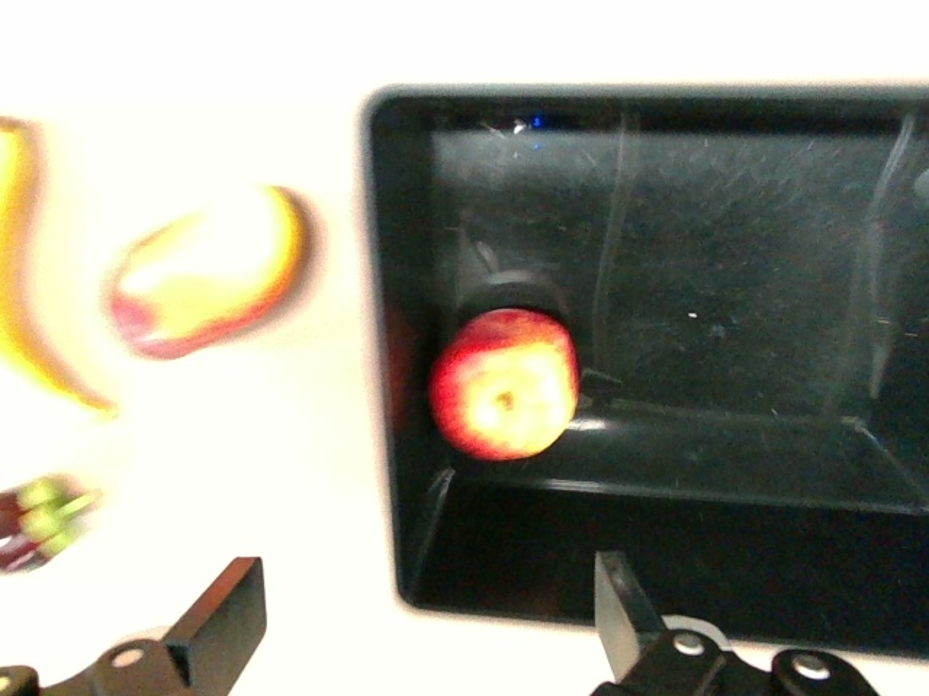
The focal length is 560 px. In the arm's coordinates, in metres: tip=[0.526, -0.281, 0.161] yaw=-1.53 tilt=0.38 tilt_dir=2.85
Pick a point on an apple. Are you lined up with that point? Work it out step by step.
Apple: pixel (504, 380)
Spot straight below the gripper: (477, 378)
Offset right in the picture ≈ 0.013 m
Offset up in the picture ≈ -0.001 m
Picture right, in the arm's axes = (cos(yaw), sin(yaw)) = (cos(-1.53), sin(-1.53)) = (0.041, -0.999)
Picture up, in the arm's axes = (-sin(yaw), cos(yaw)) = (0.999, 0.041)
Move = offset right × picture right + offset up × picture up = 0.013 × (0.041, -0.999) + (-0.001) × (0.999, 0.041) = (0.000, -0.013) m
Target = tip + move = (0.526, -0.281) + (0.000, -0.013) = (0.526, -0.294) m
Length of the move = √(0.000² + (-0.013)²) = 0.013 m
Lined up (within 0.02 m)? 0.013 < 0.02, so yes
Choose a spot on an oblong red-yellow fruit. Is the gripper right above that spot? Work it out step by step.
Oblong red-yellow fruit: pixel (201, 279)
Spot straight below the gripper: (477, 378)
Offset right in the picture ≈ -0.132 m
Offset up in the picture ≈ 0.047 m
Picture right, in the arm's axes = (cos(yaw), sin(yaw)) = (cos(-1.53), sin(-1.53)) = (0.041, -0.999)
Picture up, in the arm's axes = (-sin(yaw), cos(yaw)) = (0.999, 0.041)
Move = offset right × picture right + offset up × picture up = -0.132 × (0.041, -0.999) + 0.047 × (0.999, 0.041) = (0.042, 0.134) m
Target = tip + move = (0.526, -0.281) + (0.042, 0.134) = (0.568, -0.147) m
Length of the move = √(0.042² + 0.134²) = 0.140 m
Lined up (within 0.02 m)? 0.140 ≥ 0.02, so no
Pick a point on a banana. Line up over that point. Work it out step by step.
Banana: pixel (23, 351)
Spot straight below the gripper: (477, 378)
Offset right in the picture ≈ -0.291 m
Offset up in the picture ≈ -0.015 m (measured in the arm's xy plane; from this camera angle, the point appears above the landing spot)
Picture right, in the arm's axes = (cos(yaw), sin(yaw)) = (cos(-1.53), sin(-1.53)) = (0.041, -0.999)
Picture up, in the arm's axes = (-sin(yaw), cos(yaw)) = (0.999, 0.041)
Move = offset right × picture right + offset up × picture up = -0.291 × (0.041, -0.999) + (-0.015) × (0.999, 0.041) = (-0.027, 0.290) m
Target = tip + move = (0.526, -0.281) + (-0.027, 0.290) = (0.499, 0.009) m
Length of the move = √((-0.027)² + 0.290²) = 0.291 m
Lined up before moving (within 0.02 m)? 0.291 ≥ 0.02, so no
